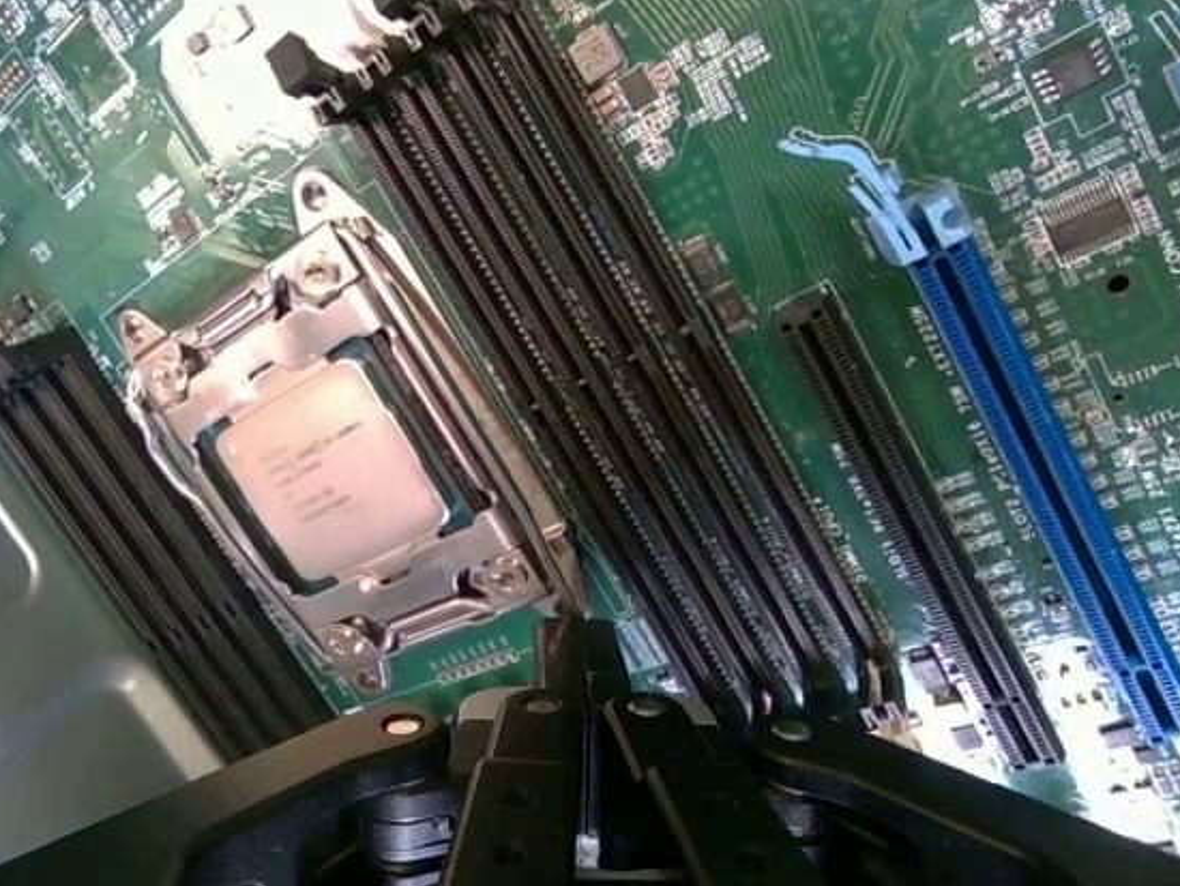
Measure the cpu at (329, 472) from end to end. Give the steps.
Real size ≈ 3.9 cm
Edges: (276, 393), (384, 554)
Size in pixels = sqrt((384 - 276)^2 + (554 - 393)^2) = 194 px
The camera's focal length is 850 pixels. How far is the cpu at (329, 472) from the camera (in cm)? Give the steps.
Distance from the camera = focal length * real size / size in pixels = 850 * 3.9 / 194 = 17.1 cm
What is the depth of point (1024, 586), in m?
0.143
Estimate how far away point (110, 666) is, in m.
0.220
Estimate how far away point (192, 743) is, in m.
0.228
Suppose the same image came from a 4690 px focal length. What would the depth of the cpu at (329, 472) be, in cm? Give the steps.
Distance from the camera = focal length * real size / size in pixels = 4690 * 3.9 / 194 = 94.3 cm
